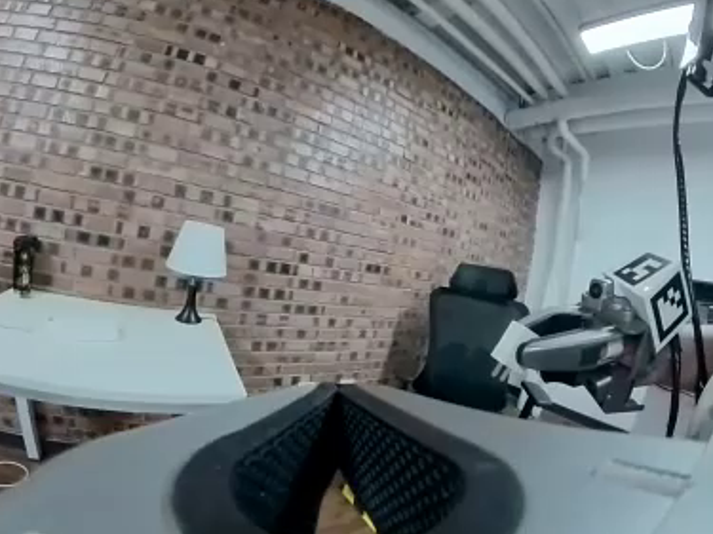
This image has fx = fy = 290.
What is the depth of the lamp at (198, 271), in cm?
95.9
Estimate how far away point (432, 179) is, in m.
1.672
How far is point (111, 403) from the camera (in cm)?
50.4
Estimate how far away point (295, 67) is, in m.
1.196
